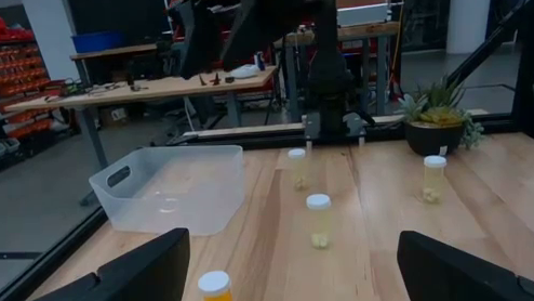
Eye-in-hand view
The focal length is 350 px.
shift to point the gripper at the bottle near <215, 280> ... left by 5.5 cm / down by 11.3 cm
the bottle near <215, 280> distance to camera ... 28.7 cm
